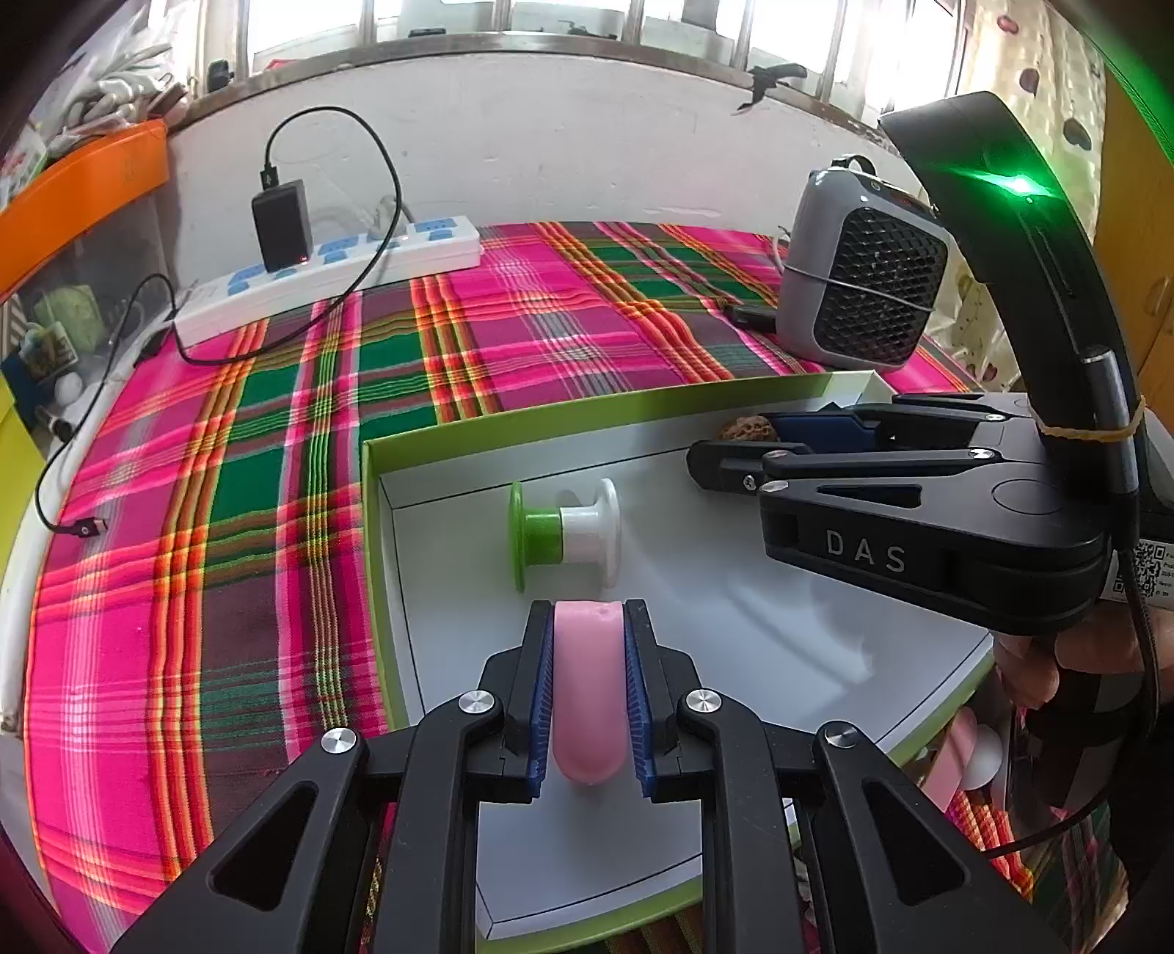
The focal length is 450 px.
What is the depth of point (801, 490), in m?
0.095
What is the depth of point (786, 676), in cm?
13.0
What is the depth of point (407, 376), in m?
0.208
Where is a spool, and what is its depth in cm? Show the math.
Pixel: (544, 534)
Endpoints: (510, 537), (619, 533)
Size in the image = √((619 − 510)² + (537 − 533)²) = 109 px
True size ≈ 3.0 cm
Distance = focal length × true size ÷ size in the image = 450 × 3.0 ÷ 109 = 12.4 cm
